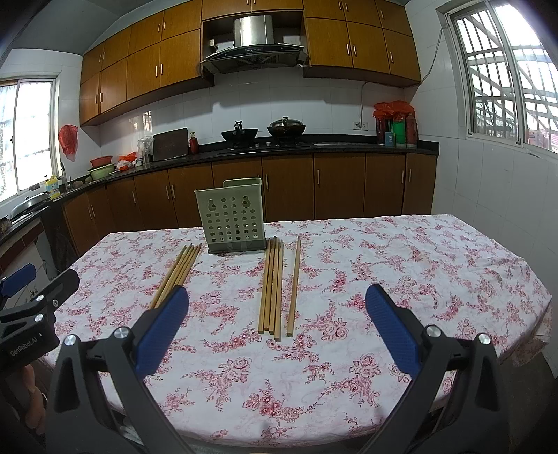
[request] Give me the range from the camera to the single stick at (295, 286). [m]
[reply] Measured from the camera, the single stick at (295, 286) is 0.340 m away.
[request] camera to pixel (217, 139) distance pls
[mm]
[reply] The estimated depth of pixel (217, 139) from the camera is 1961 mm.
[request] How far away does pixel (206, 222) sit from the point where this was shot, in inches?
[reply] Pixel (206, 222) has a depth from the camera of 16.9 in.
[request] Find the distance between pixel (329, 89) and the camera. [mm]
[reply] The distance from the camera to pixel (329, 89) is 1767 mm.
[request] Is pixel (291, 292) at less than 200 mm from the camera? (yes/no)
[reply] no
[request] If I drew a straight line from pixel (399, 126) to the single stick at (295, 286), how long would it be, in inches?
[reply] A string stretched from pixel (399, 126) to the single stick at (295, 286) would measure 81.2 in.
